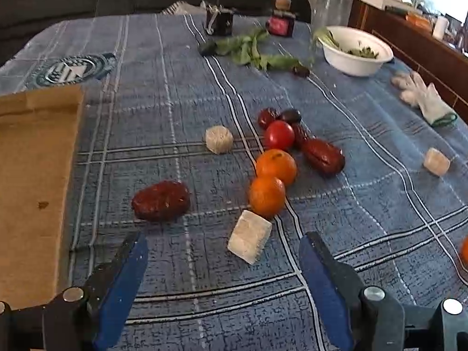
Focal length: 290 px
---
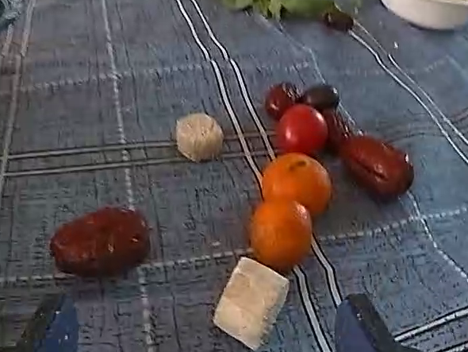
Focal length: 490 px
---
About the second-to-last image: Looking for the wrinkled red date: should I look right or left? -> left
